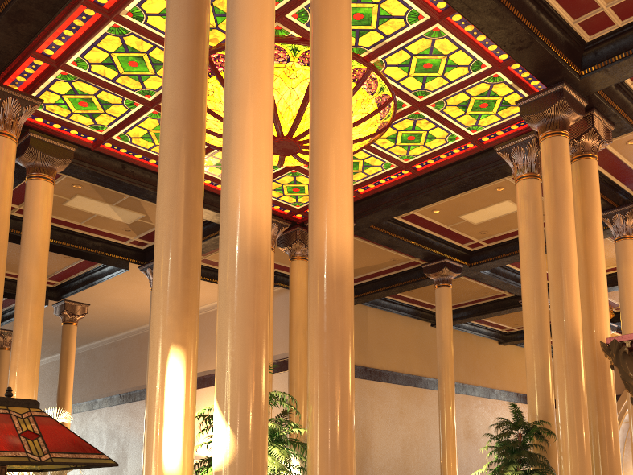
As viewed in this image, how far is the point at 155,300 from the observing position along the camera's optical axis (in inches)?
206

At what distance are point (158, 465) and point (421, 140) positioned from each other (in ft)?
23.3

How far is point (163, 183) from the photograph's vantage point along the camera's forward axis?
5551 millimetres

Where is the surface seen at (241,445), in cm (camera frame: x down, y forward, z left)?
(128, 424, 45)

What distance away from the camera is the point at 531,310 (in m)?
9.20

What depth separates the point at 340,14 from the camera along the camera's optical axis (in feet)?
19.8

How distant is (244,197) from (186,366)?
1293mm

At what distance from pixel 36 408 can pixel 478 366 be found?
21.5m

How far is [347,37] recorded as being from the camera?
237 inches

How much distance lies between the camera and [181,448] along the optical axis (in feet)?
15.9

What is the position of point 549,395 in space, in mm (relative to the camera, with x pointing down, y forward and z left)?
(2035, 8765, -3073)

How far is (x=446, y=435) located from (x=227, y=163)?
10.3 metres

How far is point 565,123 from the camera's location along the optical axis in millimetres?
8817

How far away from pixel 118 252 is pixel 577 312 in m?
9.86

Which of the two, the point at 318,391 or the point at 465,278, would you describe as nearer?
the point at 318,391

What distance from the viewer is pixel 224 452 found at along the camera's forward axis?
13.9 feet

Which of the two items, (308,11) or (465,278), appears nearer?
(308,11)

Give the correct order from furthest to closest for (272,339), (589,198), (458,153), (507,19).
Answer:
(272,339) → (458,153) → (589,198) → (507,19)

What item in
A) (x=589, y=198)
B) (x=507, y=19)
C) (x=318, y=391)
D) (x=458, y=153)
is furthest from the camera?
(x=458, y=153)

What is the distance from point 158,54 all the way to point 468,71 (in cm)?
374

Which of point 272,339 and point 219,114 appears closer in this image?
point 219,114

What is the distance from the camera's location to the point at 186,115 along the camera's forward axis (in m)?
5.73

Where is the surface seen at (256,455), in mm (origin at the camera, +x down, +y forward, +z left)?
(1354, 4260, 361)
